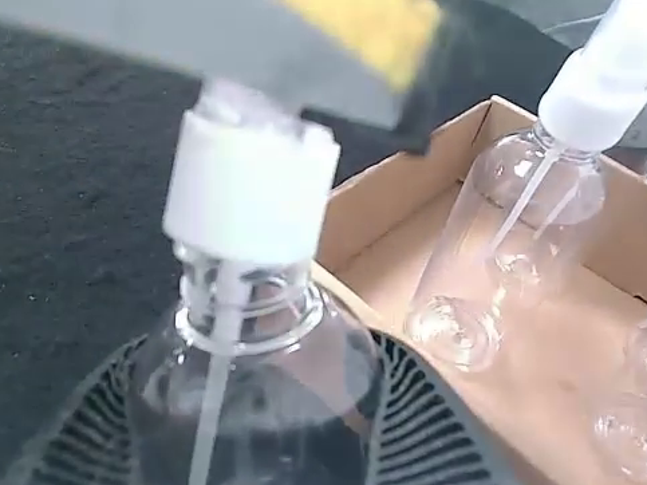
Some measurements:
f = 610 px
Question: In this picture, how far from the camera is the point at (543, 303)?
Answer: 0.267 meters

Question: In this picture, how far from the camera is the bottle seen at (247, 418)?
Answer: 0.095 meters

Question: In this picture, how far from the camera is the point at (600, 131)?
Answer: 0.161 meters

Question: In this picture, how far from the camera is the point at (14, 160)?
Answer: 0.267 meters

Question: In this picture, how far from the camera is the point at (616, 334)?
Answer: 0.261 meters

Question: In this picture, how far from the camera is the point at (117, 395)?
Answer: 0.103 meters

